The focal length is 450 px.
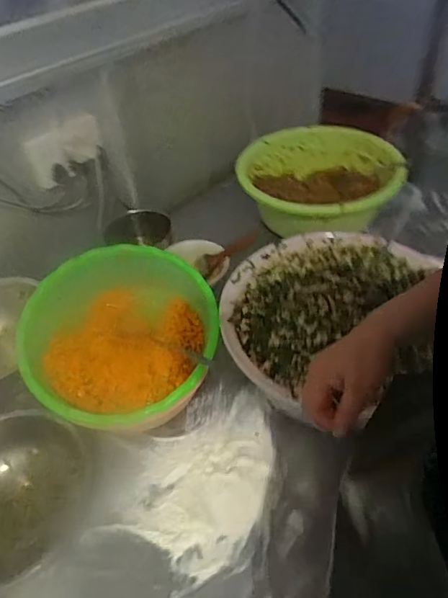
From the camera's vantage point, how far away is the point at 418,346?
1.283 feet

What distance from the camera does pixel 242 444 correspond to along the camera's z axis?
673mm

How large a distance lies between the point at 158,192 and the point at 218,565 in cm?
117.5

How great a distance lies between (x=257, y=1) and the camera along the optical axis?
3.351 feet

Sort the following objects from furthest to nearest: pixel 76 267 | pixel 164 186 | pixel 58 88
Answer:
pixel 164 186, pixel 58 88, pixel 76 267

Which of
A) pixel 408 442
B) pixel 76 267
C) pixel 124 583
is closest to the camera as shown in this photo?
pixel 408 442

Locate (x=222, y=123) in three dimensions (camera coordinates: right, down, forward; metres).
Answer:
(-0.003, -0.556, 1.412)

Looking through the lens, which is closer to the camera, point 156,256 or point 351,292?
point 351,292

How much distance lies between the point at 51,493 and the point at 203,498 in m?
0.22

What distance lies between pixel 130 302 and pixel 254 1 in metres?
0.77

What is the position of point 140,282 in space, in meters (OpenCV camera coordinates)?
(-0.145, -0.028, 0.768)

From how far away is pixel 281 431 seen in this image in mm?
682

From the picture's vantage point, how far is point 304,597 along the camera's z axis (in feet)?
1.73

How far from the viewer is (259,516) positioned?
1.956 ft

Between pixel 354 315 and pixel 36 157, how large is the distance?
2.136 ft

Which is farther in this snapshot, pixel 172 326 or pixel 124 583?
pixel 172 326

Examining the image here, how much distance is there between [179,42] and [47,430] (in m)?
0.84

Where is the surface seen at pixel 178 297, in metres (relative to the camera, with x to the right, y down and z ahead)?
(-0.079, -0.003, 0.771)

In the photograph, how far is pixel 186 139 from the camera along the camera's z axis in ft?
4.50

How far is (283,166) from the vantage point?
1.14m

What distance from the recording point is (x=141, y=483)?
637 millimetres

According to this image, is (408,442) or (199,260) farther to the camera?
(199,260)

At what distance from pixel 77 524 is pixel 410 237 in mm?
903
